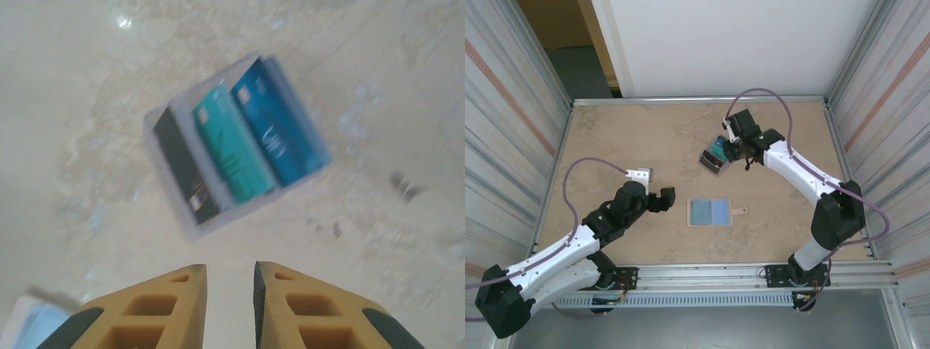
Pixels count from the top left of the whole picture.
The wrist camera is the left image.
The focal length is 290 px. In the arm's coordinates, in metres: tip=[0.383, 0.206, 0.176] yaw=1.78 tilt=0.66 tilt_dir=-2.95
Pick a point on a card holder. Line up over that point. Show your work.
Card holder: pixel (33, 323)
Spot straight below the gripper: (231, 247)
Gap right in the image: about -0.166 m
Gap up in the image: about -0.063 m
Image right, in the arm's axes = (cos(yaw), sin(yaw)) = (cos(1.78), sin(1.78)) = (-0.208, 0.978)
Image up, in the arm's axes = (-sin(yaw), cos(yaw)) = (-0.978, -0.208)
Move = gap right * image right + gap up * image up = -0.166 * (-0.208, 0.978) + (-0.063) * (-0.978, -0.208) = (0.096, -0.149) m
Target = tip + move = (0.383, 0.206) + (0.096, -0.149) = (0.479, 0.057) m
Distance to move = sqrt(0.096^2 + (-0.149)^2) = 0.177 m
Already lined up (within 0.02 m)? 0.177 >= 0.02, so no
